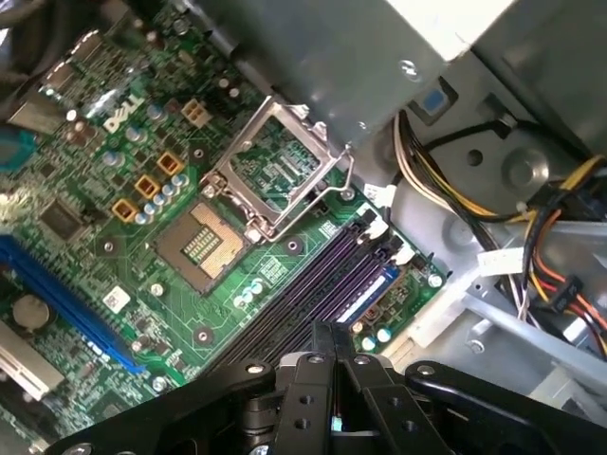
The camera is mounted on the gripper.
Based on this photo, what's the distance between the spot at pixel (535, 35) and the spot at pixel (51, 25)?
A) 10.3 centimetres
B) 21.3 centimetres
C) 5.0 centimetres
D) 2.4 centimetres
B) 21.3 centimetres
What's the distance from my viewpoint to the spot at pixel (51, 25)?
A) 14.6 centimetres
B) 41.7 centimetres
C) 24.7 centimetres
A) 14.6 centimetres
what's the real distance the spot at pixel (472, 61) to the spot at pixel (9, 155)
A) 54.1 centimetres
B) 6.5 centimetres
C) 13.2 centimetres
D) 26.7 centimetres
D) 26.7 centimetres
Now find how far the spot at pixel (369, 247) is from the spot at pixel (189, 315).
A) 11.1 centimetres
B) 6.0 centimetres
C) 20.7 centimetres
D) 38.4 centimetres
A) 11.1 centimetres
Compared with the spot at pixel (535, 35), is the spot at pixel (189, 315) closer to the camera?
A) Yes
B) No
B) No
